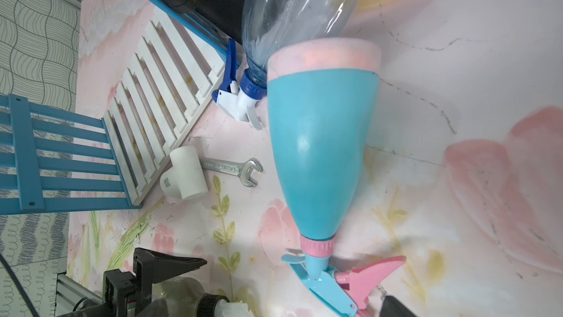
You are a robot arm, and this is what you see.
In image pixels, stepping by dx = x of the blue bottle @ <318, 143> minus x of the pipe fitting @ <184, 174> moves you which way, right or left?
Right
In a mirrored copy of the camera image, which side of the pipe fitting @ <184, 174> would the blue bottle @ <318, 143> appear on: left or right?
Left
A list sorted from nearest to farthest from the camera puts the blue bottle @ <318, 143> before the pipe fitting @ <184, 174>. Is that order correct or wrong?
Correct
